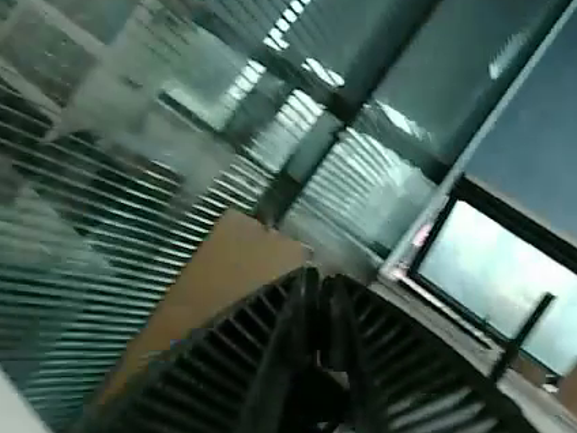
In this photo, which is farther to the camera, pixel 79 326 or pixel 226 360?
pixel 79 326

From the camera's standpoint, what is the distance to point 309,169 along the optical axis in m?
1.74

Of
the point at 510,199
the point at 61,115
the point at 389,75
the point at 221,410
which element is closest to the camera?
the point at 221,410

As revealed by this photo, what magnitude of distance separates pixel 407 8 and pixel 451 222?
120.1 centimetres

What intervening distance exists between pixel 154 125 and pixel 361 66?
2.139ft

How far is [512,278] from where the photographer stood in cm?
255.3

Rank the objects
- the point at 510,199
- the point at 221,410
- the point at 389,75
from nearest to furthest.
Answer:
the point at 221,410
the point at 389,75
the point at 510,199

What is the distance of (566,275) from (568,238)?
16.9 cm

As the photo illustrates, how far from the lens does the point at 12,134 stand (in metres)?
1.08

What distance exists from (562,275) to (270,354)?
263.8 cm

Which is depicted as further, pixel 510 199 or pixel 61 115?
pixel 510 199

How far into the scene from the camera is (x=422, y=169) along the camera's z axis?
2.18 meters

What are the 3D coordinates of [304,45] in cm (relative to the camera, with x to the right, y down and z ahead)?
(3.7, -41.0, 146.8)

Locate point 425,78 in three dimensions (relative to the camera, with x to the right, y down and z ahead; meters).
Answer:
(0.432, -0.437, 1.914)

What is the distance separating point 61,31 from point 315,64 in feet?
2.16

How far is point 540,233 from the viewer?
2505 mm

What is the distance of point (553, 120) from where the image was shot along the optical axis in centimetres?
247.5

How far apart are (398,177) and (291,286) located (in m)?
2.02

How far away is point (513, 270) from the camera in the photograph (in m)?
2.56

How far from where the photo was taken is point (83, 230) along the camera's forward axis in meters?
1.28

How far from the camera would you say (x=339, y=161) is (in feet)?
5.92

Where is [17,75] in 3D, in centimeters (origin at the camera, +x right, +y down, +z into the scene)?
(-43.7, -22.9, 103.2)
